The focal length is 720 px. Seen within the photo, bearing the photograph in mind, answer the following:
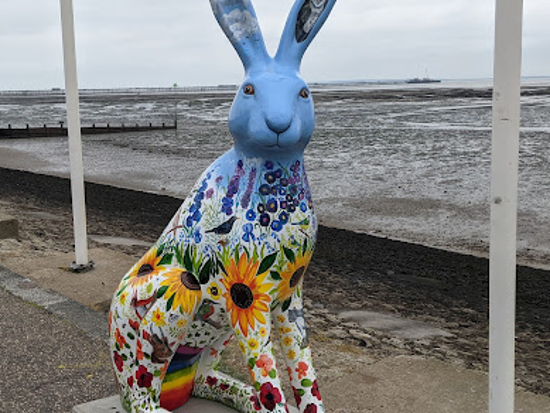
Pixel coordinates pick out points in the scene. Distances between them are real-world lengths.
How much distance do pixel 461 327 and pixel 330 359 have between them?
7.68 ft

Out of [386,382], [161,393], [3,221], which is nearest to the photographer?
[161,393]

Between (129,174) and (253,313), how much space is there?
766 inches

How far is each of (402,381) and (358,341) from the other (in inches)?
66.8

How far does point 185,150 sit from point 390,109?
3216cm

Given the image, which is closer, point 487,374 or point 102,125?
point 487,374

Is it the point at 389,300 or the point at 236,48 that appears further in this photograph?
the point at 389,300

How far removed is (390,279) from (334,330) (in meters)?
2.56

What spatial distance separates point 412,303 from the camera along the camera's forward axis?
27.3 feet

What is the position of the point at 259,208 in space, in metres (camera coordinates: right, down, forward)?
(-0.07, 0.01, 2.98)

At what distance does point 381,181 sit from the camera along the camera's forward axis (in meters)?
18.9

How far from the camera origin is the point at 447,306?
26.8ft

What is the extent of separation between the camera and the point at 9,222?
1065 cm

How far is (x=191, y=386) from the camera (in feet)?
12.2

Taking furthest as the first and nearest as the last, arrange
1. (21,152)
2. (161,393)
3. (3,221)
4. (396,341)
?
(21,152) > (3,221) > (396,341) > (161,393)

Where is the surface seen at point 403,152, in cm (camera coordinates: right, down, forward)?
(457, -194, 2565)

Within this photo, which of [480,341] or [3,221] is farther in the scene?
[3,221]

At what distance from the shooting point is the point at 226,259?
3006 millimetres

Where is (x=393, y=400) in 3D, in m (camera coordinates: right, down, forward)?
(0.76, 1.24, 4.69)

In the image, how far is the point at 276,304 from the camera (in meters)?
3.13

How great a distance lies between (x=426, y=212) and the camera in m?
14.7

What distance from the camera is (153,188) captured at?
18.8 metres

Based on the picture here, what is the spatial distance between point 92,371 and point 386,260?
6.10 meters
